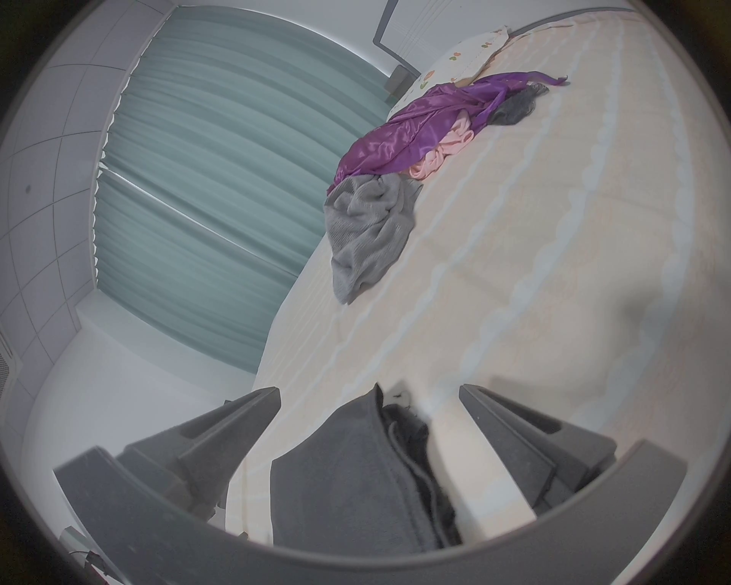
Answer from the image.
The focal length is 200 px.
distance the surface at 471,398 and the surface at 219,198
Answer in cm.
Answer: 178.8 cm
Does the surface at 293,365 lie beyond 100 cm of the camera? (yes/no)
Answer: no
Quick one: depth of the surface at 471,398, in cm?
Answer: 7.8 cm
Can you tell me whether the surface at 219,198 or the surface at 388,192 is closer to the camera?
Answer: the surface at 388,192
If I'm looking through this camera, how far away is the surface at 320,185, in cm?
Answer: 130.9 cm
